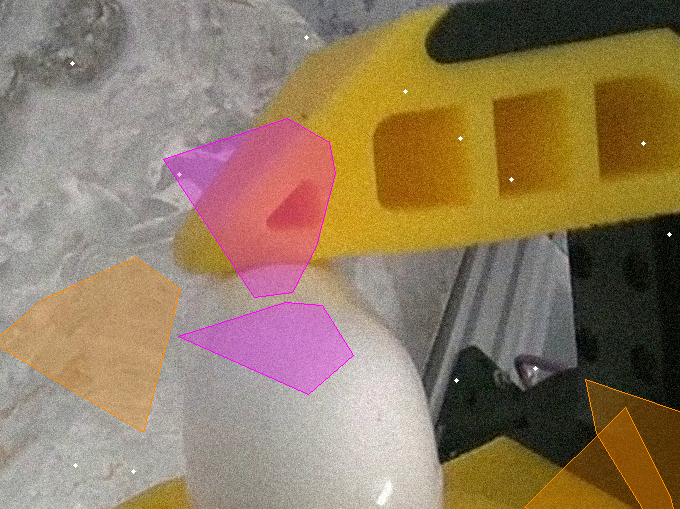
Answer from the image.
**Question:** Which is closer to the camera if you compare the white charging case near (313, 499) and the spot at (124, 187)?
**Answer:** The white charging case near (313, 499).

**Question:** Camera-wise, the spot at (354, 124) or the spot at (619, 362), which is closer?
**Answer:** The spot at (354, 124).

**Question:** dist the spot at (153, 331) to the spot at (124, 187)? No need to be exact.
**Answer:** About 0.08 meters.

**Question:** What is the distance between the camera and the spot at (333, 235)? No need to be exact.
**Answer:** About 0.09 meters.

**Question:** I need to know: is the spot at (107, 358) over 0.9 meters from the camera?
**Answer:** No.

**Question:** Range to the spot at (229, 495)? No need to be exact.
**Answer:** About 0.06 meters.

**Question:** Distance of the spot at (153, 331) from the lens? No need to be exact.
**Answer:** About 0.42 meters.

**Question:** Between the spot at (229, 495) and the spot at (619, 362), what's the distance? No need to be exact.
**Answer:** About 0.10 meters.

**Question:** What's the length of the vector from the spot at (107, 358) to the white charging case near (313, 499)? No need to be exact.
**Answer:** About 0.36 meters.

